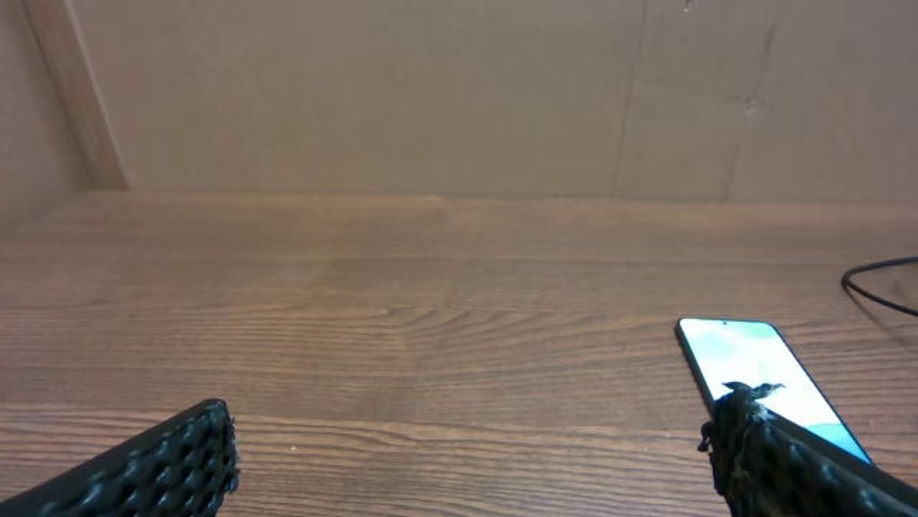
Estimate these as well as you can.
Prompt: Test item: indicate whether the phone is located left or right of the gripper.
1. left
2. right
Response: 2.

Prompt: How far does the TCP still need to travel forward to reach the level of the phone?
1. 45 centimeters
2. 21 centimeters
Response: 2.

